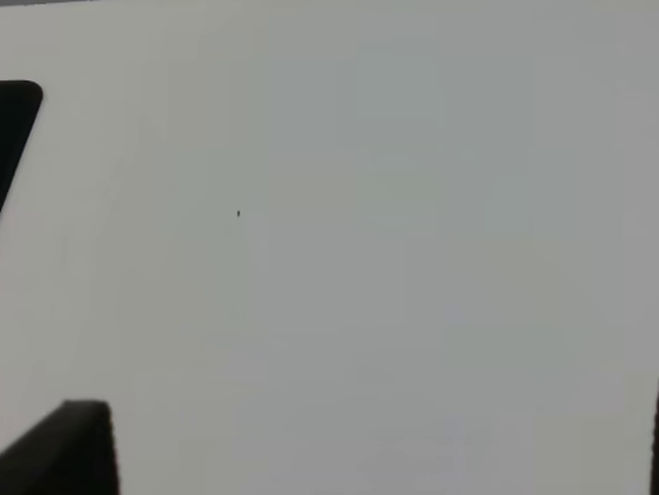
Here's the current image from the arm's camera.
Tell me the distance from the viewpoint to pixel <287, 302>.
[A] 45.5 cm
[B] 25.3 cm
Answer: A
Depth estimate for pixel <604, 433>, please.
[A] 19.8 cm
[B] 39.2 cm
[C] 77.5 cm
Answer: B
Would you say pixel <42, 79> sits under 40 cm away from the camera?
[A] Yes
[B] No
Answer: B
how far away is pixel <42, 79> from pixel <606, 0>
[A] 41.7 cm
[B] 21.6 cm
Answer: A
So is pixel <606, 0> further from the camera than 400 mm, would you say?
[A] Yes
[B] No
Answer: A
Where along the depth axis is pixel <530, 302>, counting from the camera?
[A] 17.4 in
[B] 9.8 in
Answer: A
